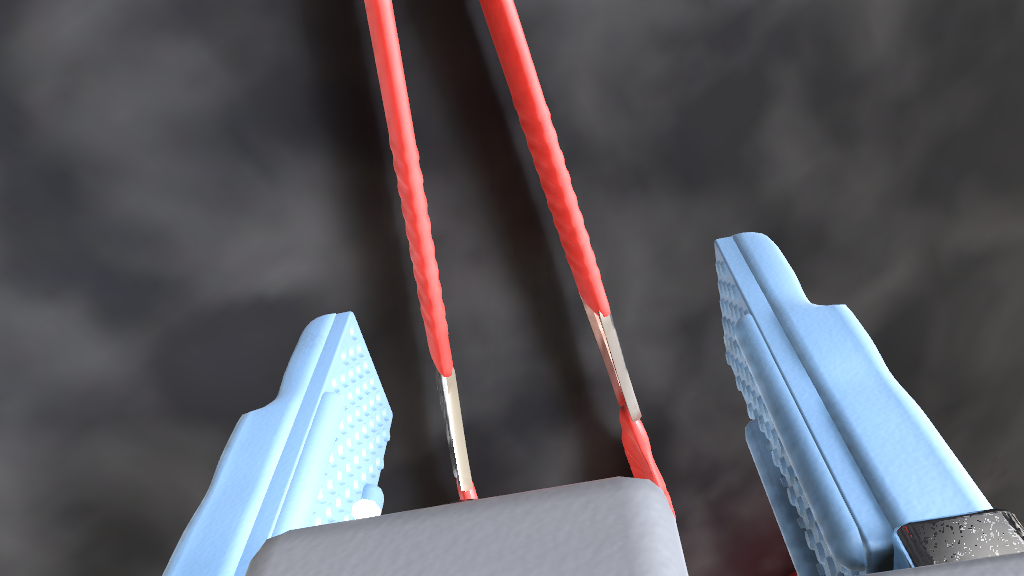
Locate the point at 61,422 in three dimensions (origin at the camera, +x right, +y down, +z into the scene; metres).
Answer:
(-0.121, 0.036, 0.207)

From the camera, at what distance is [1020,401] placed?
13.54 inches

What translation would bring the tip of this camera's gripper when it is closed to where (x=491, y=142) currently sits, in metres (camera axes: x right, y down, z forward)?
(-0.012, -0.050, 0.056)

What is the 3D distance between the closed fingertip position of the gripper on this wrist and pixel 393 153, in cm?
6.6

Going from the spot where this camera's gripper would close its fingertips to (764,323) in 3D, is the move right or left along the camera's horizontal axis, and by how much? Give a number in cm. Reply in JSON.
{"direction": "right", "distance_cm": 3.3}

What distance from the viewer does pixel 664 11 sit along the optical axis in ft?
0.703

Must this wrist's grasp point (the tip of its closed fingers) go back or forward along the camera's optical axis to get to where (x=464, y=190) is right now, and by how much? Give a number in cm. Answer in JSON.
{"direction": "forward", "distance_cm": 5.9}

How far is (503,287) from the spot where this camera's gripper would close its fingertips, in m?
0.077

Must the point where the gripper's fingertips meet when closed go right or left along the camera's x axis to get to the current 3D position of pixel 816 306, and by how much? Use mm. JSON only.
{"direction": "right", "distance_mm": 41}

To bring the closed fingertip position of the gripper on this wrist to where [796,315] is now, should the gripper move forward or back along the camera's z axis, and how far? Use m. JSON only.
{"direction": "back", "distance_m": 0.040}

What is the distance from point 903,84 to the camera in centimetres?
25.1

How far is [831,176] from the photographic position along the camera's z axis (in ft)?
0.844

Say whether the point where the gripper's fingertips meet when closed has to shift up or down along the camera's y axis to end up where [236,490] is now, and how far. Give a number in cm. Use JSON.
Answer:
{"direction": "down", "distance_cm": 2.1}

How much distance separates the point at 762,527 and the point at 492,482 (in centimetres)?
13.0

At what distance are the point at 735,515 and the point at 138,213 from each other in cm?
24.7

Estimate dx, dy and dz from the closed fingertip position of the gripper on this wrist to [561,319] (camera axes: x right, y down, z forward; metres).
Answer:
(0.010, 0.001, 0.088)

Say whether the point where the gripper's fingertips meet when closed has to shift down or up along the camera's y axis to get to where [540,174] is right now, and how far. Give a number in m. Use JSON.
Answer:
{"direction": "up", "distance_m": 0.040}

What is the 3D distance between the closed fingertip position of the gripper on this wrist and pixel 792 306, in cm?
5.3

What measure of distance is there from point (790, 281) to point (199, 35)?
0.142 meters

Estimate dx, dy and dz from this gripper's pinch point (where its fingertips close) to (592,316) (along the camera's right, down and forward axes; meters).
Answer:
(0.019, 0.000, 0.080)
